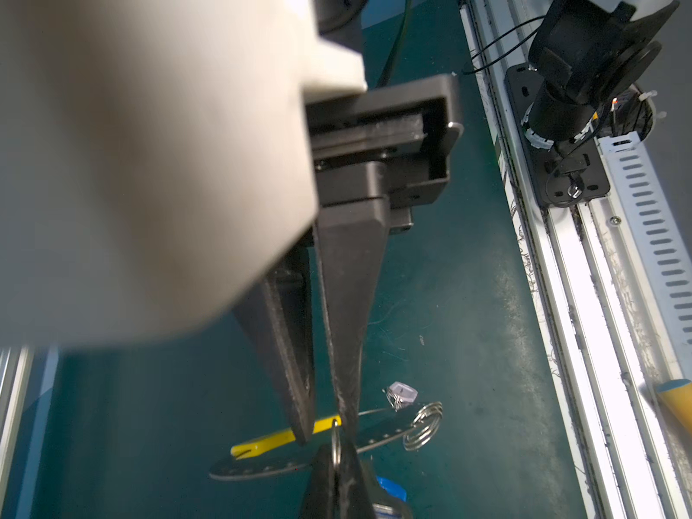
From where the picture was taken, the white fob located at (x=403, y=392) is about 0.329m away.
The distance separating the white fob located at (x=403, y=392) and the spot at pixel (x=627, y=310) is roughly 0.246m.
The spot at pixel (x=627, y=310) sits 0.313m from the camera.
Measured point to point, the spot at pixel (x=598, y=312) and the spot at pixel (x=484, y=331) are 0.115m apart.
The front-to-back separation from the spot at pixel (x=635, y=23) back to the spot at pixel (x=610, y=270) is 0.079m.
